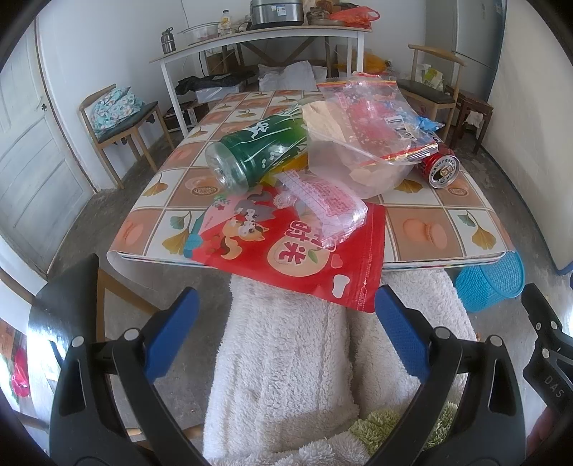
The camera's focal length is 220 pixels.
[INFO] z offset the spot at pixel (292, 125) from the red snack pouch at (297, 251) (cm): 3.5
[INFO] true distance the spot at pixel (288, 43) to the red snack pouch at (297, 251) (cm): 214.9
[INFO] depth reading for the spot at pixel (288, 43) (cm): 149.5
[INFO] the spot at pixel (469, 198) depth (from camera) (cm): 25.7
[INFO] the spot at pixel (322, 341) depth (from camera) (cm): 19.6
